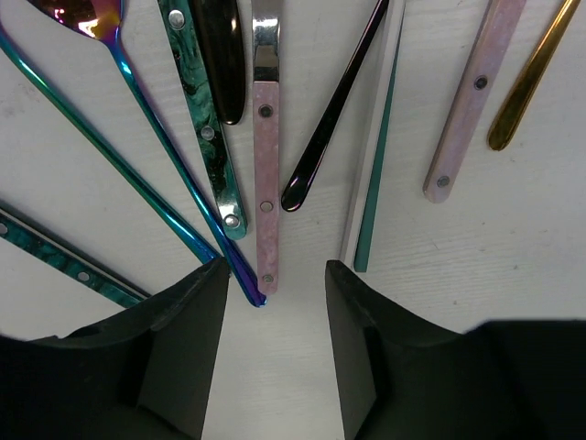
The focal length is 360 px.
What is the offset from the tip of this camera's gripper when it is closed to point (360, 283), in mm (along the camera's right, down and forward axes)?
(28, 1, -36)

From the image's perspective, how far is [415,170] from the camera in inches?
6.92

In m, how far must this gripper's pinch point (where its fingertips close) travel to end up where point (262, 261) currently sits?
0.05

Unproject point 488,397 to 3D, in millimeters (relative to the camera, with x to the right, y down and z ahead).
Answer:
(20, 17, 36)

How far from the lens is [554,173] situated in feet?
0.58

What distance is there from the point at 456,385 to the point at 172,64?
15.7 cm

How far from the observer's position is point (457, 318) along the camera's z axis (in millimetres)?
223

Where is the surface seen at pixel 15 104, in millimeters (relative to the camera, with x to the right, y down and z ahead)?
(-124, -55, 160)

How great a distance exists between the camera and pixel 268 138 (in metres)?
0.16

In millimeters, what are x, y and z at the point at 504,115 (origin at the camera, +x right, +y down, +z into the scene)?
(99, -51, 163)

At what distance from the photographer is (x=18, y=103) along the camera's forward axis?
16.0 centimetres

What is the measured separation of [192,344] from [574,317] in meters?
0.24

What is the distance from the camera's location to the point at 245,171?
17.6 cm

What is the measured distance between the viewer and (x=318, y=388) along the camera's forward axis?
10.03 inches

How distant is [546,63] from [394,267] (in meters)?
0.12

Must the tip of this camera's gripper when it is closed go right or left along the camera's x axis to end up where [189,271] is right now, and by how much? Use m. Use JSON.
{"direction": "left", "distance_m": 0.052}

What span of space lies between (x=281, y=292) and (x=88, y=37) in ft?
0.51

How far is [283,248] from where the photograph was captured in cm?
19.8

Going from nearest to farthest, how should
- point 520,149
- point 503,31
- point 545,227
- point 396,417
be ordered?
point 396,417
point 503,31
point 520,149
point 545,227

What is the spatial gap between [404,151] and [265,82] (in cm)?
7.3

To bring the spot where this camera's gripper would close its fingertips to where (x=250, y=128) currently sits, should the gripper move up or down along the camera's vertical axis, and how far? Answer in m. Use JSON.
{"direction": "up", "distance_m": 0.062}

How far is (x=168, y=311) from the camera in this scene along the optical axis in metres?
0.09

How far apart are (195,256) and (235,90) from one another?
3.66 inches

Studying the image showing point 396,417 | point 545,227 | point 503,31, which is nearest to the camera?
point 396,417

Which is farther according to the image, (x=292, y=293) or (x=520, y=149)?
(x=292, y=293)

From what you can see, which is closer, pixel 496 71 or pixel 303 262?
pixel 496 71

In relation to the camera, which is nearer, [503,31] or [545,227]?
[503,31]
